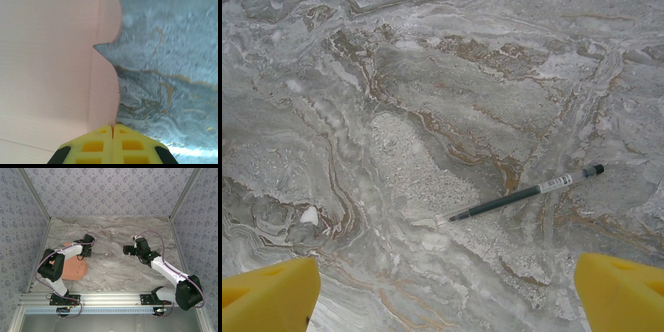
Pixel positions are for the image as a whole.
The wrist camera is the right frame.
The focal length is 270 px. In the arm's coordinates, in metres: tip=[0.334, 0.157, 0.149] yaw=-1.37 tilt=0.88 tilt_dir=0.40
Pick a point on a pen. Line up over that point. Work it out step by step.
Pen: at (519, 198)
Where the gripper would land: (488, 277)
Offset right in the picture ≈ 0.031 m
Offset up in the picture ≈ 0.059 m
Picture right, in the arm's axes = (cos(yaw), sin(yaw)) = (cos(-1.37), sin(-1.37)) = (0.199, -0.980)
Picture up, in the arm's axes = (-sin(yaw), cos(yaw)) = (0.980, 0.199)
Move = offset right · picture right + offset up · picture up = 0.031 · (0.199, -0.980) + 0.059 · (0.980, 0.199) = (0.064, -0.019) m
Target = tip + move = (0.334, 0.157) + (0.064, -0.019) = (0.398, 0.138) m
Length of the move = √(0.064² + (-0.019)²) = 0.067 m
Already lined up (within 0.02 m)? 0.067 ≥ 0.02, so no
